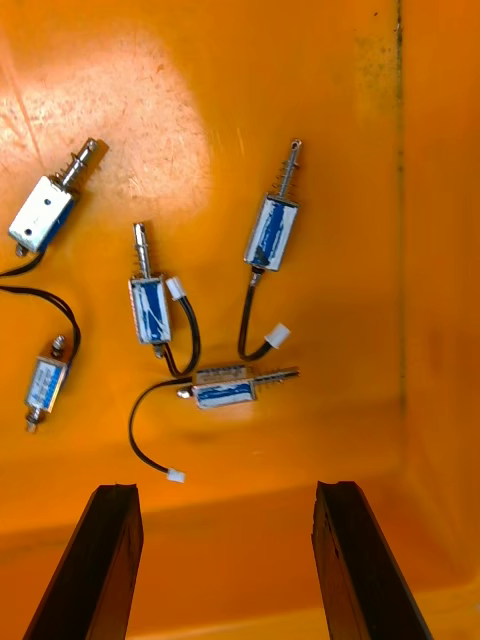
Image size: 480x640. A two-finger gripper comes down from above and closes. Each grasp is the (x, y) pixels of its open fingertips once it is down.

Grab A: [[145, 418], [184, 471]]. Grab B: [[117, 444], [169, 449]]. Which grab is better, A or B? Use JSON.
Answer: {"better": "A", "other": "finger_hits_object"}

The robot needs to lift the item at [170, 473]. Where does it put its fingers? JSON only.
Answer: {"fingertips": [[180, 467], [186, 419]]}

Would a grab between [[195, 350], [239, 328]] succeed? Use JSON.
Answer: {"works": false, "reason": "slips"}

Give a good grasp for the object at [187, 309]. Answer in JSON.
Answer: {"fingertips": [[162, 297], [203, 277]]}

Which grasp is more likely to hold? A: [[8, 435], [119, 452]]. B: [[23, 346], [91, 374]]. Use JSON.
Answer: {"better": "B", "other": "misses"}

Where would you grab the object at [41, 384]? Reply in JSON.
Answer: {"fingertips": [[21, 344], [95, 372]]}

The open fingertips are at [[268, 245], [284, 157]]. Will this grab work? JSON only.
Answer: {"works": false, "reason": "too_narrow"}

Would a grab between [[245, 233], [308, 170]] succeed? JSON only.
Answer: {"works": false, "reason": "finger_hits_object"}

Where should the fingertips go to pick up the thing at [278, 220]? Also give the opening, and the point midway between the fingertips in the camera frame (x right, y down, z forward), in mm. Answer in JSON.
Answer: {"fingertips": [[235, 190], [316, 214]], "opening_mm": 37, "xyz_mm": [20, -46, 170]}

